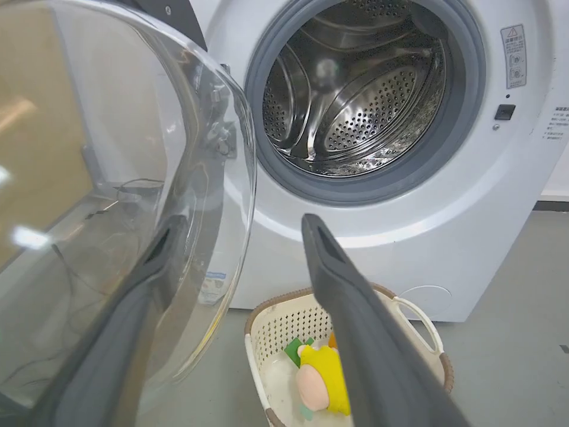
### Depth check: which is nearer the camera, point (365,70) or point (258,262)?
Should be point (258,262).

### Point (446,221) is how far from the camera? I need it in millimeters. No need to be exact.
Depth: 538mm.

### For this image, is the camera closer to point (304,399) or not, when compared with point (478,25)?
nope

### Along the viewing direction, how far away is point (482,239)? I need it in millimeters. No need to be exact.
I'd say 558mm.

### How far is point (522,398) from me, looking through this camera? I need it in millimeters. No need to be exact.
The depth is 586mm.

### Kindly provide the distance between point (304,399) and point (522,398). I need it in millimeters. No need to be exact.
Just about 430mm.

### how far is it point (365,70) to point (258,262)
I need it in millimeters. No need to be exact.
roughly 567mm

